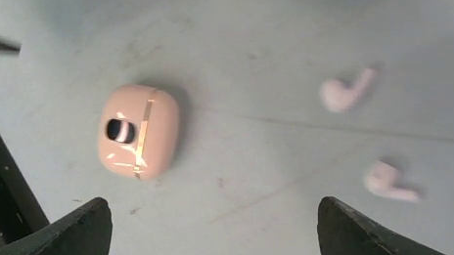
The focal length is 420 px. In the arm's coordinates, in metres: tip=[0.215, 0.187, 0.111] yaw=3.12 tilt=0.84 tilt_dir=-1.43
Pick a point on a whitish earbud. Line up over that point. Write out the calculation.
Whitish earbud: at (382, 179)
Going straight down, the gripper lands at: (245, 174)
Error right in the image ≈ 0.075 m
Error up in the image ≈ -0.001 m
Image right, in the arm's axes = (cos(yaw), sin(yaw)) = (cos(3.12), sin(3.12)) = (-1.000, 0.022)
Image up, in the arm's axes = (-sin(yaw), cos(yaw)) = (-0.022, -1.000)
Move = error right × image right + error up × image up = 0.075 × (-1.000, 0.022) + (-0.001) × (-0.022, -1.000) = (-0.075, 0.003) m
New position = tip + move = (0.215, 0.187) + (-0.075, 0.003) = (0.140, 0.190) m
Length of the move = √((-0.075)² + 0.003²) = 0.075 m
Lined up before the move (within 0.02 m)? 0.075 ≥ 0.02, so no
